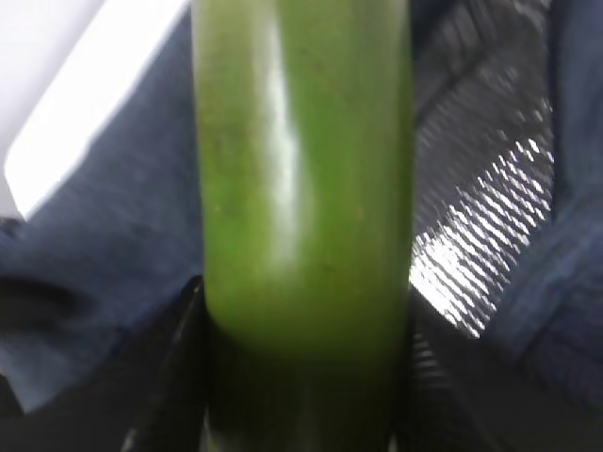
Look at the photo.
**What's the z-distance of the cucumber @ (301,169) from the camera?**
The depth is 77 mm.

**which is nearer, point (207,364) or point (245,32)**
Looks like point (245,32).

**Work out how far point (155,24) is from the camera's viewpoint.**
The camera is 451 mm from point (155,24).

**For this image, determine the depth of point (290,390).**
The depth is 85 mm.

**Point (350,224) is how far from the camera?**
Approximately 78 mm.

**Work out how far point (336,132) is from the camera's viewpoint.**
It's 76 mm away.

**Distance between point (207,364) and the cucumber @ (301,169) please**
About 49 mm apart.

